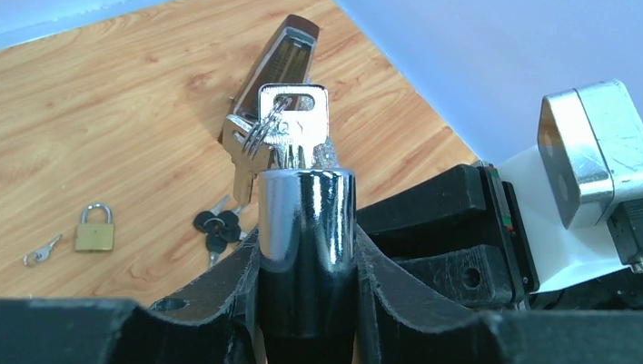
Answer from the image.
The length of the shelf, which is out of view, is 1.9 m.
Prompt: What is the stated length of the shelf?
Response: 1.9 m

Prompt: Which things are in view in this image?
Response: Keys, a padlock, a metal cylinder, a wooden surface and black gripper parts.

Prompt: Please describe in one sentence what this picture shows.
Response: A close-up view from a gripper shows a shiny metal cylinder with a key at its top, above a wooden surface on which several other small metal items lie.

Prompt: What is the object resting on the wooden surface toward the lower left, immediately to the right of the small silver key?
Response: It is a small brass padlock.

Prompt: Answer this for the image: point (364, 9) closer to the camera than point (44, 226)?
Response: no

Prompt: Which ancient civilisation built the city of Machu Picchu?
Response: The Inca civilisation.

